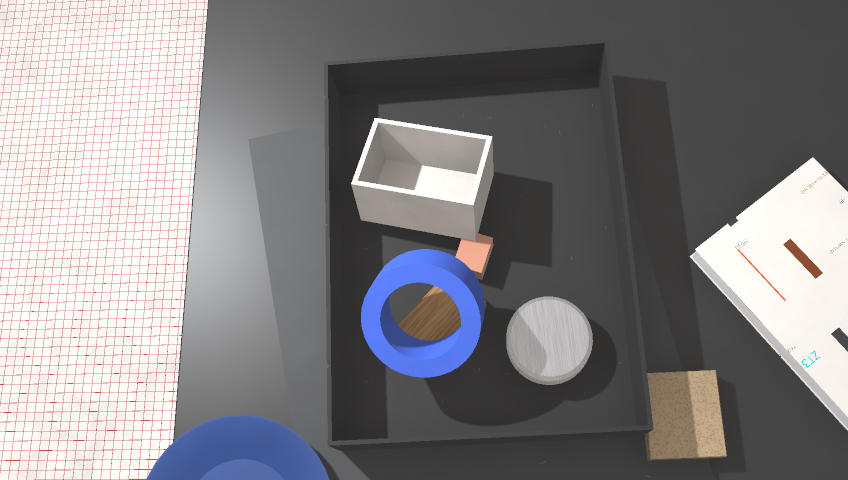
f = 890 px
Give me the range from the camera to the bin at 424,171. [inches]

~38.0 inches

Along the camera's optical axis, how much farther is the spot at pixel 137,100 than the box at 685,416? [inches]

~36.6 inches

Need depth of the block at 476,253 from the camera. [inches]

~36.2 inches

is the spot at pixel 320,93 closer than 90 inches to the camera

yes

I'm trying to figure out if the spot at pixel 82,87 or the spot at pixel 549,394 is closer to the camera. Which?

the spot at pixel 549,394

